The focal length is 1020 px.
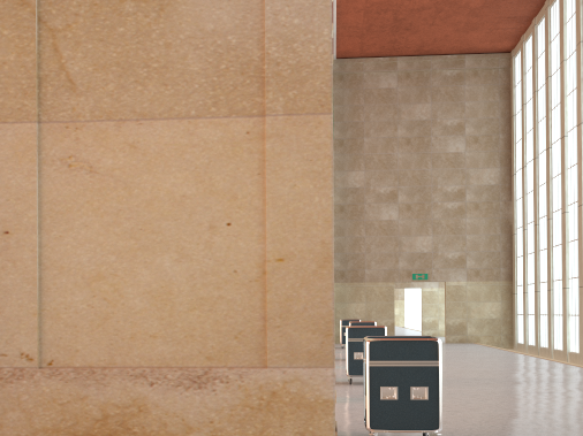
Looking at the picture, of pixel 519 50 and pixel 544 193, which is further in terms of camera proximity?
pixel 519 50

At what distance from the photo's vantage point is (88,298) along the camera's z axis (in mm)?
8413

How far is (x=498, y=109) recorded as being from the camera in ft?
206

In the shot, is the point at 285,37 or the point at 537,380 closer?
the point at 285,37

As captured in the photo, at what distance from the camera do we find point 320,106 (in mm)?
8449

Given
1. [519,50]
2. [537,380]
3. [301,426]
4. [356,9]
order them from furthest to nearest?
[519,50] > [356,9] > [537,380] > [301,426]

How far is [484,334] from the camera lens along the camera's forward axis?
2421 inches

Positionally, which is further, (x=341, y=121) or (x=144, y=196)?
(x=341, y=121)

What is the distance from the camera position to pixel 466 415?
18.6 metres

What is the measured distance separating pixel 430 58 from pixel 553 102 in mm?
12850

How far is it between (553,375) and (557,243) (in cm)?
2093

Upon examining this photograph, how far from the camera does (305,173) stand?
27.6 ft

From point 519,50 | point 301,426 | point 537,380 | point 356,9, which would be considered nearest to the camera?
point 301,426

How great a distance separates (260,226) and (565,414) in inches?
480

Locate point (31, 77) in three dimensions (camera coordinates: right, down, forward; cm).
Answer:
(-219, -118, 858)

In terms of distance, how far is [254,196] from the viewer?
27.7ft

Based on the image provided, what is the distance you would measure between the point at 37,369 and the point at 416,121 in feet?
183

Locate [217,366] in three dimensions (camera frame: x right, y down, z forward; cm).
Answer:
(-61, 122, 832)

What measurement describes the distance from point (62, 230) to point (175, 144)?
1.19 m

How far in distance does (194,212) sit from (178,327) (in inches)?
37.9

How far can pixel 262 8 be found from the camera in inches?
338

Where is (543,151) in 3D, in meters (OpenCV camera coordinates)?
(12.81, -3.35, 53.67)

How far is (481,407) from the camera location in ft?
66.2
